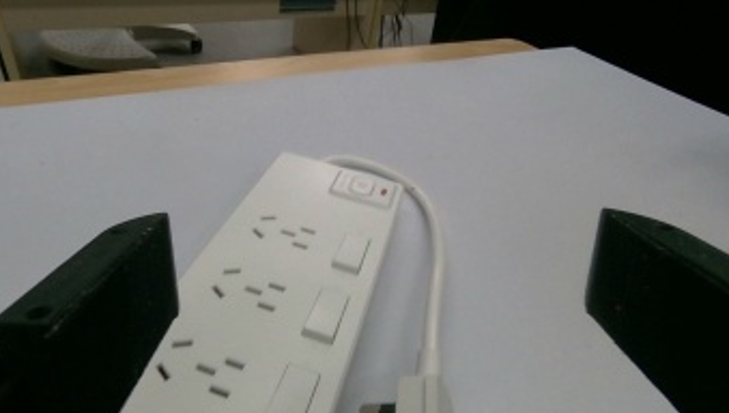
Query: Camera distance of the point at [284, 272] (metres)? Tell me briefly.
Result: Depth: 0.225 metres.
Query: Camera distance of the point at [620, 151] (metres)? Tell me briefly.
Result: Depth: 0.454 metres.
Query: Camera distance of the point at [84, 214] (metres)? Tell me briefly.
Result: Depth: 0.266 metres.
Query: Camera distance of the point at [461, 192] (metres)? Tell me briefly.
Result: Depth: 0.354 metres.
